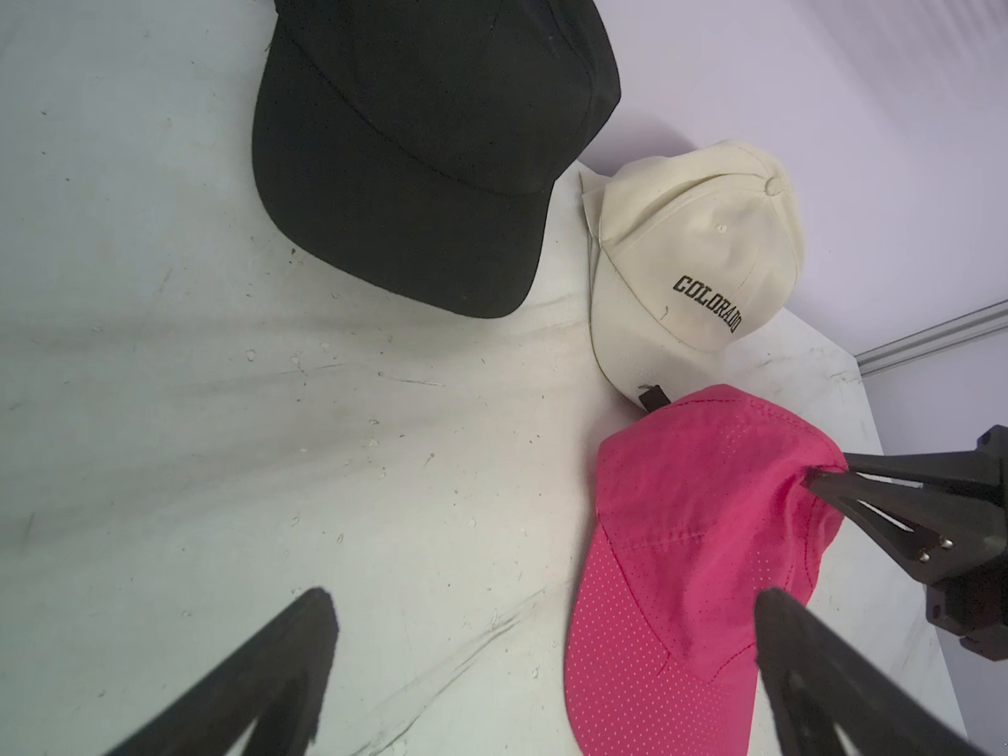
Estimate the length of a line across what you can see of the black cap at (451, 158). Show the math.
Real span ≈ 18.6 cm
Edges: (253, 158), (574, 158)
Span in the image = 574 - 253 = 321 px
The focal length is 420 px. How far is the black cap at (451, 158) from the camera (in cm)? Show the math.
Depth = focal length * real span / span in the image = 420 * 18.6 / 321 = 24.3 cm
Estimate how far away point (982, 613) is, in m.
0.213
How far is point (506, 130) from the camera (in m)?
0.245
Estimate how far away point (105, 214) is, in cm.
19.4
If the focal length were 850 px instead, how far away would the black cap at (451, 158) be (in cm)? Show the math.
Depth = focal length * real span / span in the image = 850 * 18.6 / 321 = 49.3 cm
